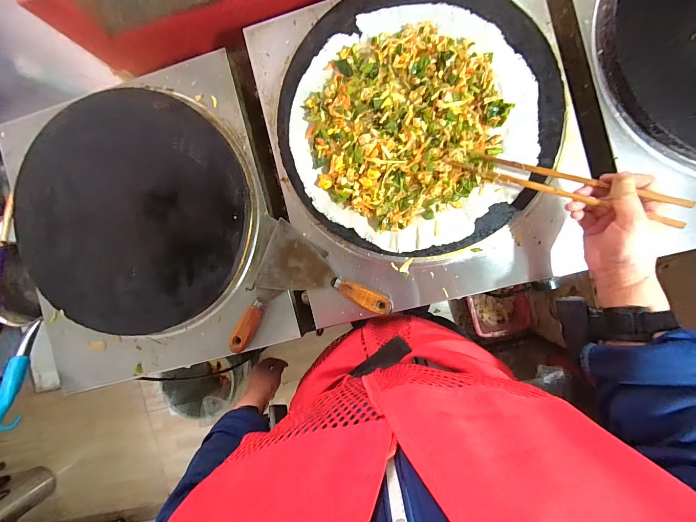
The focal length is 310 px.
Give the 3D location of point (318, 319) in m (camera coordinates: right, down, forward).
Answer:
(-0.047, 0.092, 0.488)

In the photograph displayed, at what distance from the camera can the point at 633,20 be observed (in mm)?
404

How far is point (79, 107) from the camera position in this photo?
0.494 meters

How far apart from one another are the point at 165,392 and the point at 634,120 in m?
1.358

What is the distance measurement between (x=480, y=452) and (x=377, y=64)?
0.458 m

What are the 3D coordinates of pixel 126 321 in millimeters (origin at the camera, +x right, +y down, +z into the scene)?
(-365, 100, 514)

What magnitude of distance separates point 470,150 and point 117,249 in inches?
21.77

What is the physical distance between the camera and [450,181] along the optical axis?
1.351 feet

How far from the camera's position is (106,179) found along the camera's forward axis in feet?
1.626

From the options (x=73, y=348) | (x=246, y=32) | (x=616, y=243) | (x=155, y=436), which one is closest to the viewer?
(x=616, y=243)

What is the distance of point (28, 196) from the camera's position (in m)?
0.511

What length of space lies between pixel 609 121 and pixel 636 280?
0.804ft

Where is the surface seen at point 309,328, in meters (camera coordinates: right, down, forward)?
(-0.065, 0.113, 0.521)

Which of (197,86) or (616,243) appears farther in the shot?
(197,86)

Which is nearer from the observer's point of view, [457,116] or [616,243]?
[616,243]

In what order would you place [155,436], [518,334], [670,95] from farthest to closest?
[155,436]
[518,334]
[670,95]

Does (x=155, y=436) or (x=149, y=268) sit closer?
(x=149, y=268)

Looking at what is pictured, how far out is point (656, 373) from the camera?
0.297m

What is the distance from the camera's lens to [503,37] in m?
0.419

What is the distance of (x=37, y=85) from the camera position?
0.615m

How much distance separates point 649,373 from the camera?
0.301 m

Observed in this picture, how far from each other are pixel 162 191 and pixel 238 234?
0.476ft

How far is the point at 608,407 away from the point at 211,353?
53.8 cm
